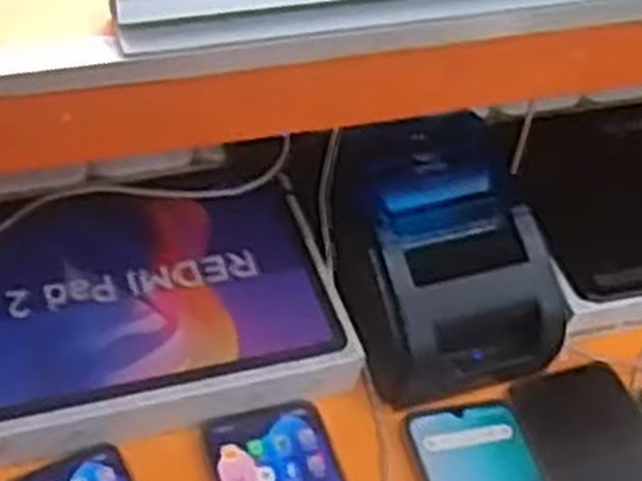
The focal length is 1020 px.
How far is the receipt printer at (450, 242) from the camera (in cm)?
69.9
